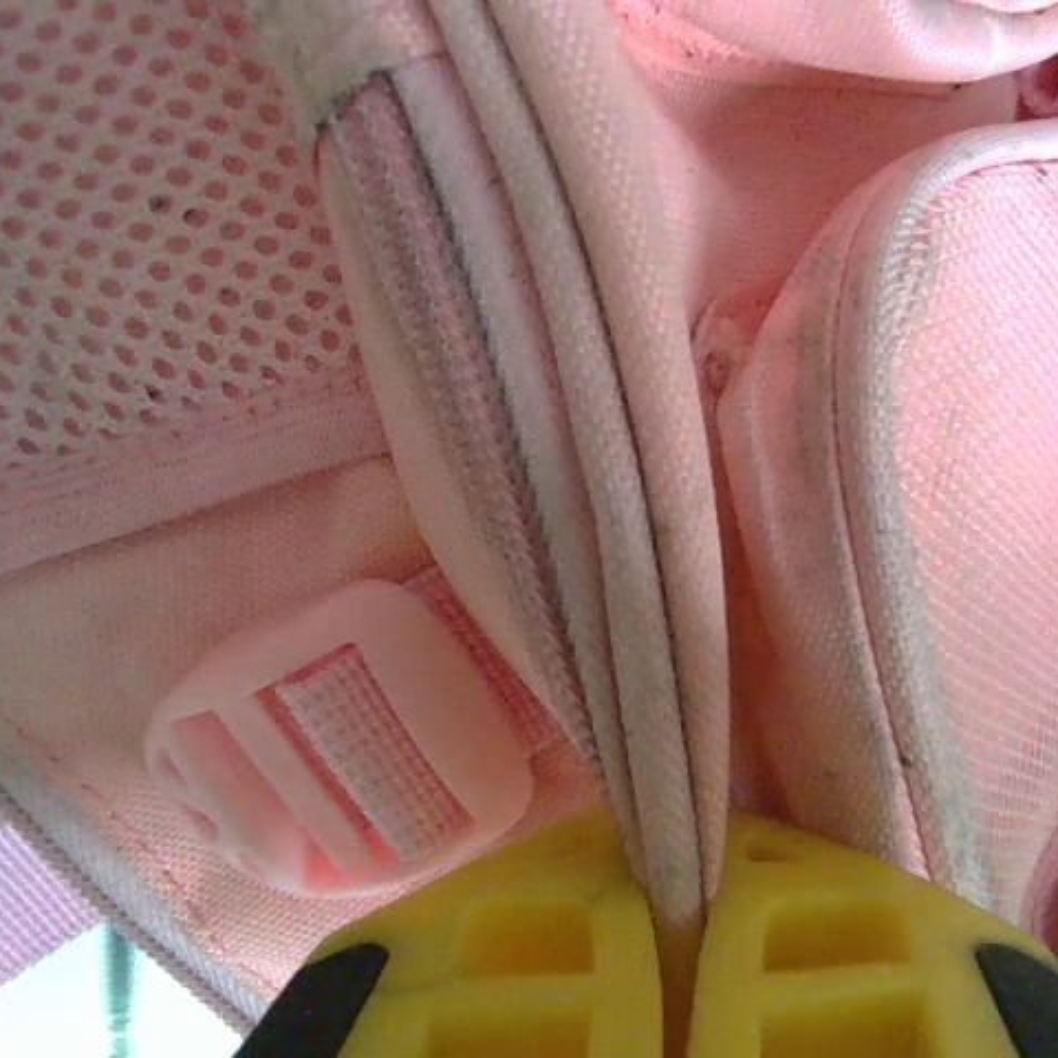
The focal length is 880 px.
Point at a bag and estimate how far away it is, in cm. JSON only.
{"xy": [501, 417], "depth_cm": 7.2}
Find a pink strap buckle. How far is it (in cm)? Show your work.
Position in the image: (340, 748)
Opposite edges: (198, 832), (481, 674)
Size in pixels = √((481 − 198)² + (832 − 674)²) = 324 px
Real size ≈ 3.5 cm
Distance from the camera = focal length × real size / size in pixels = 880 × 3.5 / 324 = 9.5 cm
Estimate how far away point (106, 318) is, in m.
0.090
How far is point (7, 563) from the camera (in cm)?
9.0
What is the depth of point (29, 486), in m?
0.090
